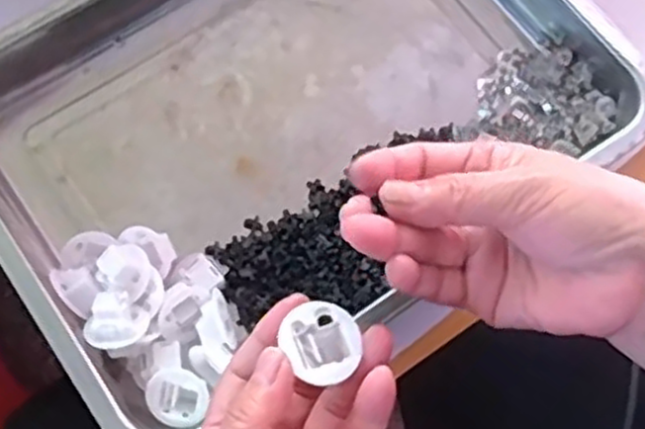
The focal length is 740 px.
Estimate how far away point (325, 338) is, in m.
0.297
